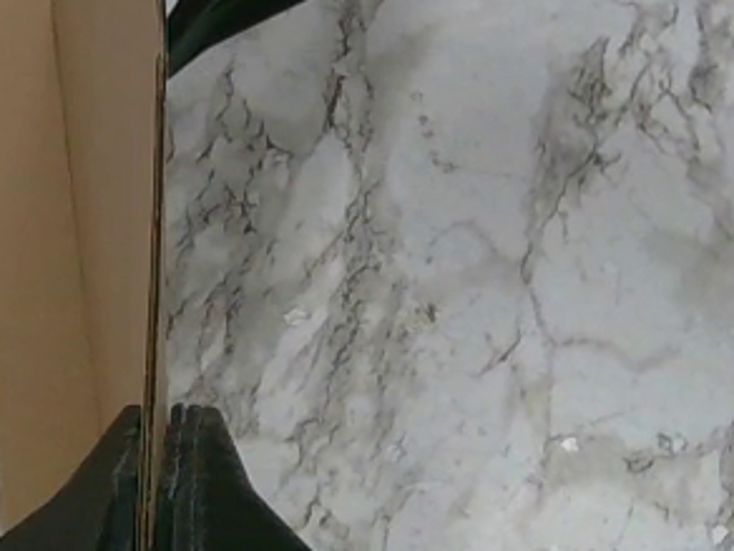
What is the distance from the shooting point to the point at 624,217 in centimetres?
46.1

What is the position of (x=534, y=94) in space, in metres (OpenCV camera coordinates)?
(0.076, -0.083, 0.476)

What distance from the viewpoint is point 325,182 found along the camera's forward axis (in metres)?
0.437

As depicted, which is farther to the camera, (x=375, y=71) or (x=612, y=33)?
(x=612, y=33)

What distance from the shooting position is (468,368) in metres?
0.420

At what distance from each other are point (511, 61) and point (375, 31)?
6.5 cm

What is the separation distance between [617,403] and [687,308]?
0.057m

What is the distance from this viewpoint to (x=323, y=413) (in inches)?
15.70

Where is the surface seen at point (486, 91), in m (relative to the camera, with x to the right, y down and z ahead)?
(0.053, -0.084, 0.471)

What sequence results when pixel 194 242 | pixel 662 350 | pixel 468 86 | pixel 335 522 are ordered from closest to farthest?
pixel 335 522 → pixel 194 242 → pixel 662 350 → pixel 468 86

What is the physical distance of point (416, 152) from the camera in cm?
45.1

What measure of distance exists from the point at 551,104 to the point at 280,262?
152 mm

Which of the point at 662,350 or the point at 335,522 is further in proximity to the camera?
the point at 662,350

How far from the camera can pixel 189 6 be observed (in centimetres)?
29.9

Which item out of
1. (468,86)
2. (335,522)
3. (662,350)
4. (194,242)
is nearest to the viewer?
(335,522)

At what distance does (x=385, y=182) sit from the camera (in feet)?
1.453

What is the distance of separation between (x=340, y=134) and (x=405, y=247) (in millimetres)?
60

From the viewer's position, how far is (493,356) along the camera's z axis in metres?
0.424

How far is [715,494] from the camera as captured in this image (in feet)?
1.388

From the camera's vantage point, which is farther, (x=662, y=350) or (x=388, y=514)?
(x=662, y=350)

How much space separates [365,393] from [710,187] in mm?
192

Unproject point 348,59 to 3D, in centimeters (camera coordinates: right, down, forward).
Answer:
(-1.0, -10.0, 46.2)

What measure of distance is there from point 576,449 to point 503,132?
0.146 meters
